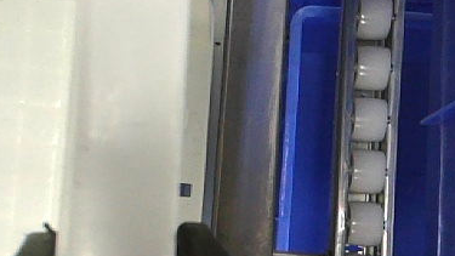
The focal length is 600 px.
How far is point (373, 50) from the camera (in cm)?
40.6
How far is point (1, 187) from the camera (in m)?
0.30
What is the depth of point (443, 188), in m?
0.34
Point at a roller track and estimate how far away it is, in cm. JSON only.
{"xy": [369, 124], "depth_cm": 40.2}
